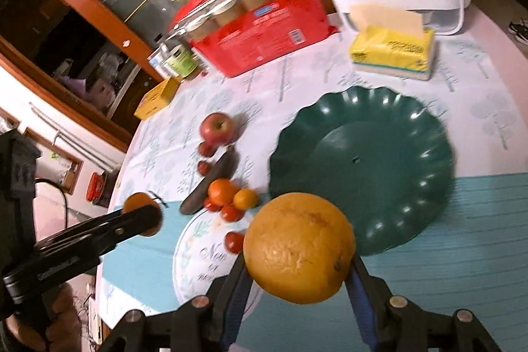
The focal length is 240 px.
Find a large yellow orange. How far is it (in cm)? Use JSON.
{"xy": [298, 242], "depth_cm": 8.8}
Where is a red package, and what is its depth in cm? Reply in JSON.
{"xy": [238, 28], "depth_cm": 37.9}
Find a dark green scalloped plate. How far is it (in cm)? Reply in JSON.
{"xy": [371, 151], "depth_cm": 29.3}
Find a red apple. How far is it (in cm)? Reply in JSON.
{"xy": [217, 129], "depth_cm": 38.5}
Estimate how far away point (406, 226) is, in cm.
23.2
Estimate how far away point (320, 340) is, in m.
0.239
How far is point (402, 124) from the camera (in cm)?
28.5
